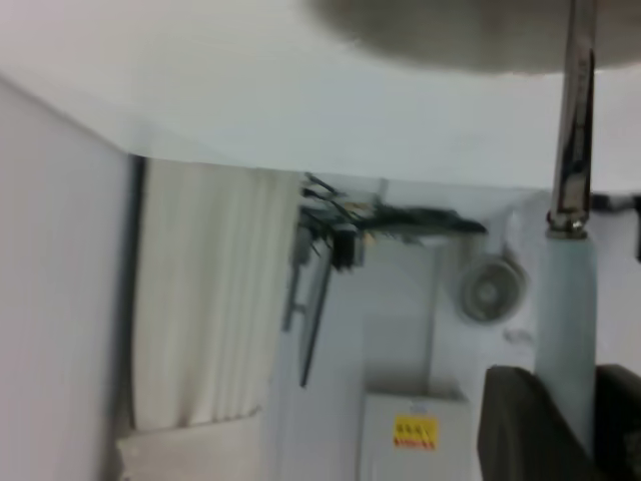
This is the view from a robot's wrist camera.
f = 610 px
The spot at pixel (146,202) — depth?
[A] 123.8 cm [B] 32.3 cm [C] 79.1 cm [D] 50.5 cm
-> C
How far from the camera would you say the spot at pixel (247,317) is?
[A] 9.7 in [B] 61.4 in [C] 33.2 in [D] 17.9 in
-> C
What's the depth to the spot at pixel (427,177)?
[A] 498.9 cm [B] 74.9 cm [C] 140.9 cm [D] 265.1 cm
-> B
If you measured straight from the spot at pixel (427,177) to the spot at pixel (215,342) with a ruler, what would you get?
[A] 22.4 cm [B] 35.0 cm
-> B
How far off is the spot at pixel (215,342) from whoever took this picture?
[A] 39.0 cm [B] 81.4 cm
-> B
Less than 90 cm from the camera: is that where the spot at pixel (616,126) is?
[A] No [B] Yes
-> B
